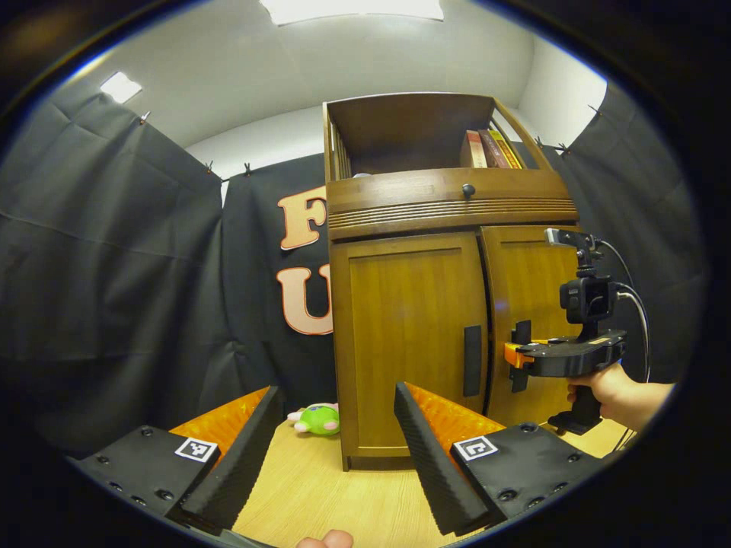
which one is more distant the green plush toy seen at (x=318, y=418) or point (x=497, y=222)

The green plush toy seen at (x=318, y=418) is further away.

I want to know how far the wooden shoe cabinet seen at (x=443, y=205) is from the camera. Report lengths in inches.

17.8 inches.

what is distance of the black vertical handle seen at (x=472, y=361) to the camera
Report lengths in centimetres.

I'd say 35.3 centimetres.

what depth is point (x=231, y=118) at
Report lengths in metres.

I'd estimate 1.857 metres.

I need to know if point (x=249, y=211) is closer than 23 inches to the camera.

No.

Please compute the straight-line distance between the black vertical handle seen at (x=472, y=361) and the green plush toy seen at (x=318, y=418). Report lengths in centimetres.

That's roughly 48.1 centimetres.

